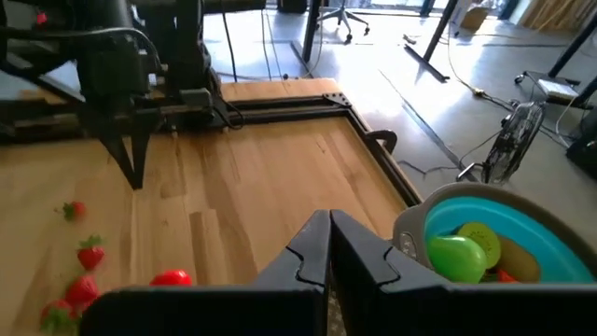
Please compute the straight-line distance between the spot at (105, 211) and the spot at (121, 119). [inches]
~10.5 inches
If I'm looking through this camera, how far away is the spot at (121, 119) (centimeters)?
~29.7 centimeters
